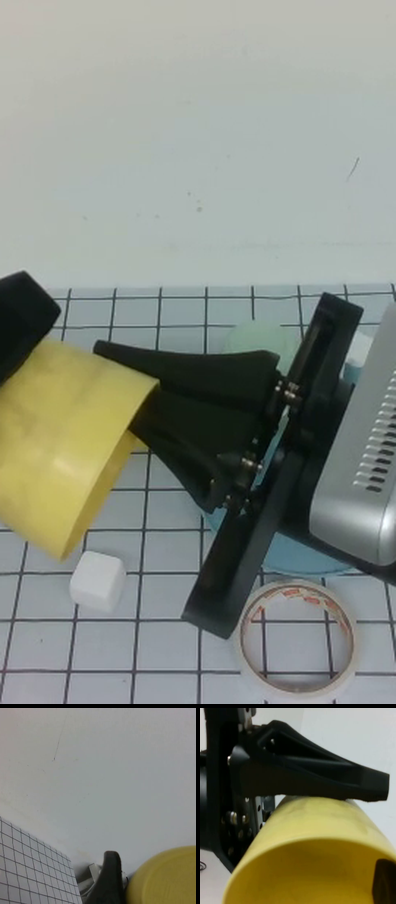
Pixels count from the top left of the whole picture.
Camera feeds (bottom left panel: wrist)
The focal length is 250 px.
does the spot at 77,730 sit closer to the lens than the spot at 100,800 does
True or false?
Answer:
true
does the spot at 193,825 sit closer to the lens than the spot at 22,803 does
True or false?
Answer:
false
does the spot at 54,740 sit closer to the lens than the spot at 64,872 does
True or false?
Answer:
true
